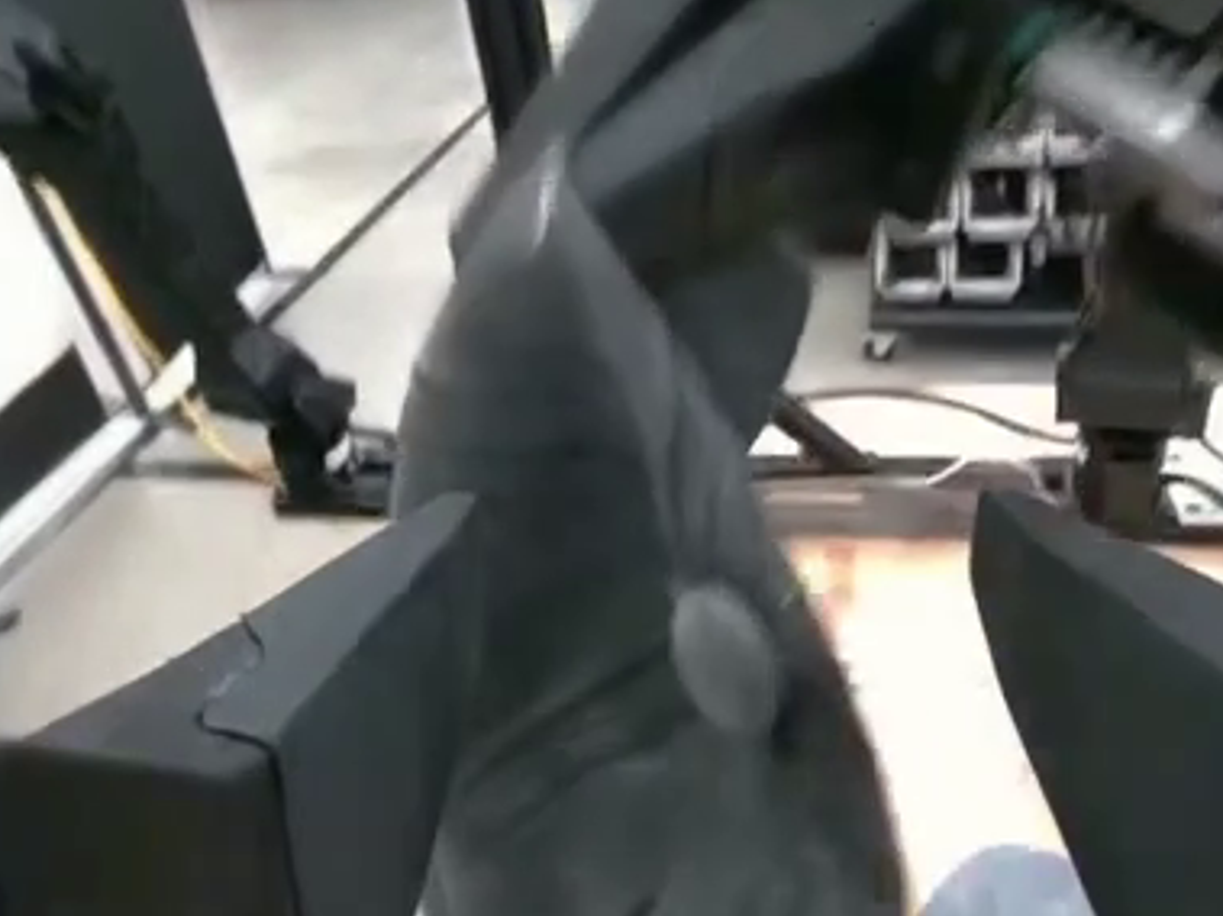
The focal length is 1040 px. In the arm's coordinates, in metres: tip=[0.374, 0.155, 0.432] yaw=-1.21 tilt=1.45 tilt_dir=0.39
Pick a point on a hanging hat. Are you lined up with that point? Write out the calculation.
Hanging hat: pixel (617, 414)
Where the gripper would land, going straight down: (778, 862)
Gap right in the image ≈ -0.011 m
Gap up in the image ≈ 0.021 m
Image right, in the arm's axes = (cos(yaw), sin(yaw)) = (cos(-1.21), sin(-1.21)) = (0.353, -0.936)
Image up, in the arm's axes = (-sin(yaw), cos(yaw)) = (0.936, 0.353)
Move = gap right × image right + gap up × image up = -0.011 × (0.353, -0.936) + 0.021 × (0.936, 0.353) = (0.016, 0.018) m
Target = tip + move = (0.374, 0.155) + (0.016, 0.018) = (0.390, 0.173) m
Distance to move = √(0.016² + 0.018²) = 0.024 m
Lined up (within 0.02 m)? 0.024 ≥ 0.02, so no
